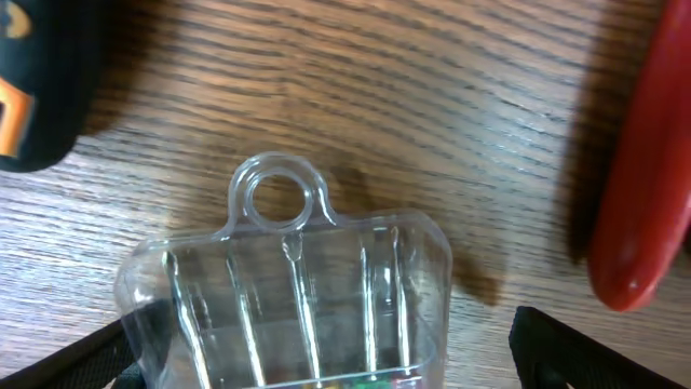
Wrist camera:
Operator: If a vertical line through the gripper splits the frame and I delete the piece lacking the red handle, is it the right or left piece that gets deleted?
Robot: Left
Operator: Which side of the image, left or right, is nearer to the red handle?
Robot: Right
